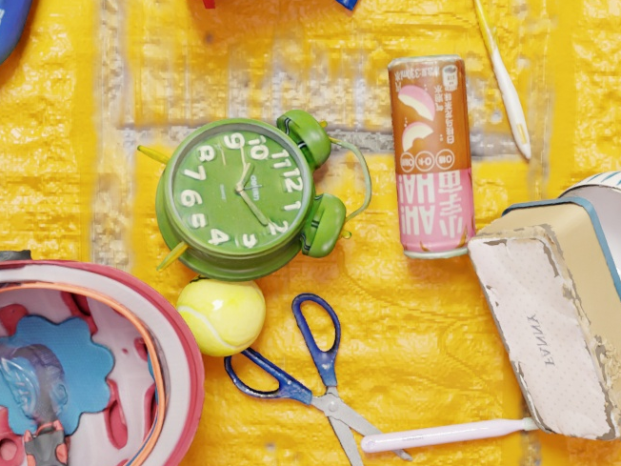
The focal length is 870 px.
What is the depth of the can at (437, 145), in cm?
65.1
